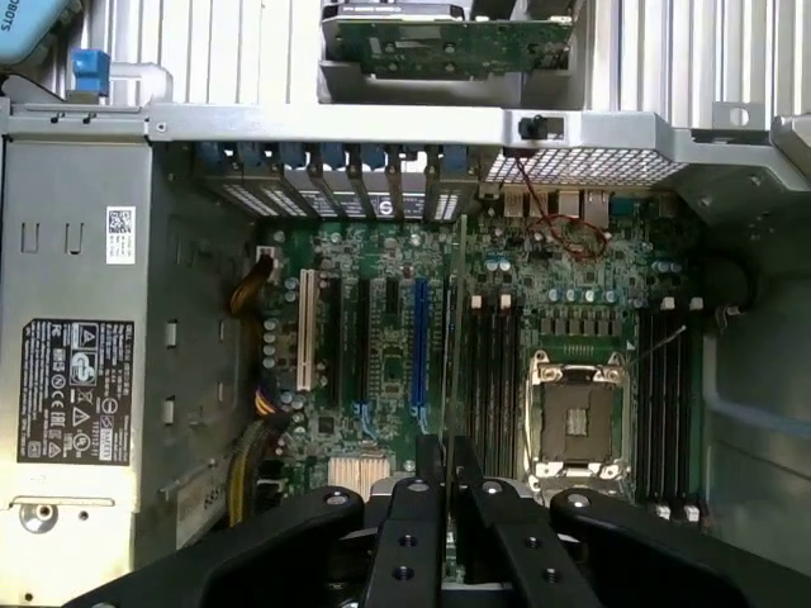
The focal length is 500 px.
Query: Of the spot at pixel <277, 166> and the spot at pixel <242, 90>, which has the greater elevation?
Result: the spot at pixel <277, 166>
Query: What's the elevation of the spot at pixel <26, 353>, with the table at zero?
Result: 149 mm
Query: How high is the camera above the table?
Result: 369 mm
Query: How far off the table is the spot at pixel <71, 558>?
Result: 140 mm
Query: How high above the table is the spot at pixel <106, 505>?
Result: 142 mm
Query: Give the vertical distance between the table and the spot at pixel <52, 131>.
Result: 159 mm
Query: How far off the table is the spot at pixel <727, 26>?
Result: 0 mm
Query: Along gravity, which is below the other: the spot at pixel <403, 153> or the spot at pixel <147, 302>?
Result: the spot at pixel <403, 153>
